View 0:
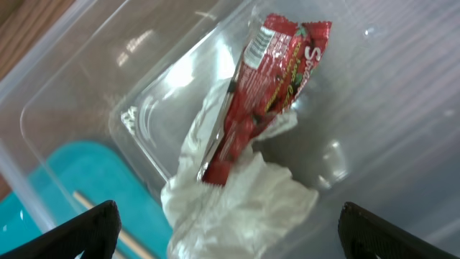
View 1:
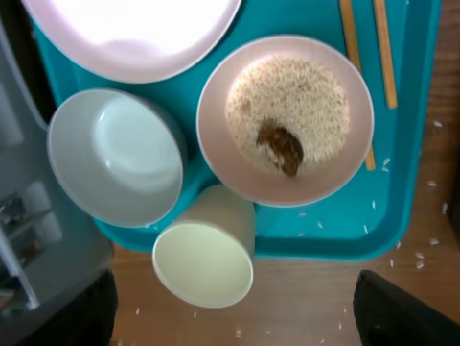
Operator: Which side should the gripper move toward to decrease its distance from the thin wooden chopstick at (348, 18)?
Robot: Right
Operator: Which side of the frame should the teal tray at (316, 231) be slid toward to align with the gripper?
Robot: Left
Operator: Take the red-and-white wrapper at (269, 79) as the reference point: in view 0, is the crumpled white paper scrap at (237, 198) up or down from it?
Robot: Down
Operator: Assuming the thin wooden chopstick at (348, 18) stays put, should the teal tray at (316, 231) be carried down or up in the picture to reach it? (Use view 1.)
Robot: Up
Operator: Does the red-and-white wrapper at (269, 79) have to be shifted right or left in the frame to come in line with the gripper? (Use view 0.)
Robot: Left
